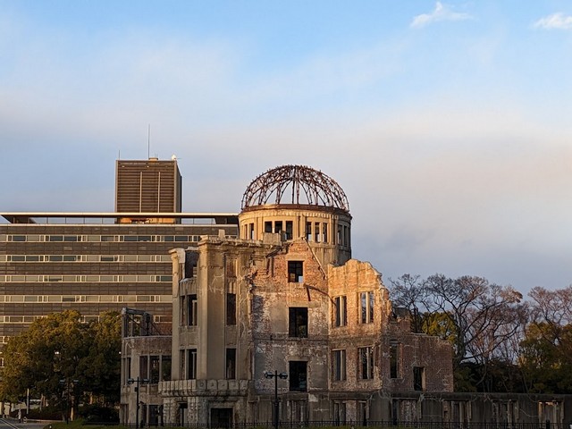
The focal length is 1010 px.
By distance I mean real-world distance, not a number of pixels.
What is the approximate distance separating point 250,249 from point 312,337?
8.49 metres

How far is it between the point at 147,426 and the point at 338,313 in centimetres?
1715

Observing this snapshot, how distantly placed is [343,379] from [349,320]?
4.55m

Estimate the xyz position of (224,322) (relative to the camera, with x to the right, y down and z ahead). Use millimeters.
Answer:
(-4635, 8153, 76188)

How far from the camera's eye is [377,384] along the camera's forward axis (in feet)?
242

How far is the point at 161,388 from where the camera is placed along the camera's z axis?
79.2 m

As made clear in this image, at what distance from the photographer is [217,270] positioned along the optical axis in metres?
76.8

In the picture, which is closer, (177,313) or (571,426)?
(571,426)

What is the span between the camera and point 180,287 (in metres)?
79.4

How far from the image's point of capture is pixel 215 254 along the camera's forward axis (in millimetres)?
76875

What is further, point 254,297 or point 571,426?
point 254,297

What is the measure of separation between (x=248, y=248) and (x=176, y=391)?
40.0 ft

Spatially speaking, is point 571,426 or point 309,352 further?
point 309,352

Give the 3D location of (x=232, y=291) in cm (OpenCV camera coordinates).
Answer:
(-408, 593, 7725)

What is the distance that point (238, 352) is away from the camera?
251 ft

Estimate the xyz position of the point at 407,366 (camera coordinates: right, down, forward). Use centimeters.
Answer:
(912, 1139, 7525)

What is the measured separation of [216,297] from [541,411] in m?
26.6

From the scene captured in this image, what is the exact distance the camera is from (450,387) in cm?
7688

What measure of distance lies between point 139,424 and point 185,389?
5.78 m

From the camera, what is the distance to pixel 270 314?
78.3 m

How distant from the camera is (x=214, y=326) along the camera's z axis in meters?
75.7
